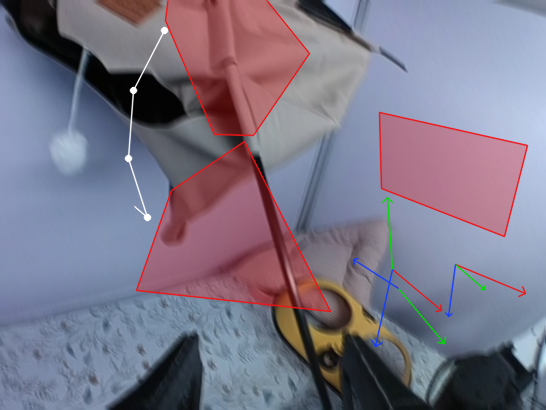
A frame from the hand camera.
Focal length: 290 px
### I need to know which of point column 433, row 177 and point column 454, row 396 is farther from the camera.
point column 433, row 177

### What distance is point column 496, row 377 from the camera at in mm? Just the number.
168

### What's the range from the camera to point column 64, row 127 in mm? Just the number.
391

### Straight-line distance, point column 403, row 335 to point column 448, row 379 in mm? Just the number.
566

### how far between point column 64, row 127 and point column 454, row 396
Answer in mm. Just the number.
615

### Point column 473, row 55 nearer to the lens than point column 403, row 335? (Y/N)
Y

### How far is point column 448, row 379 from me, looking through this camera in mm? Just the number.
193

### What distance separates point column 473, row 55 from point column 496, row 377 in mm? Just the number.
715

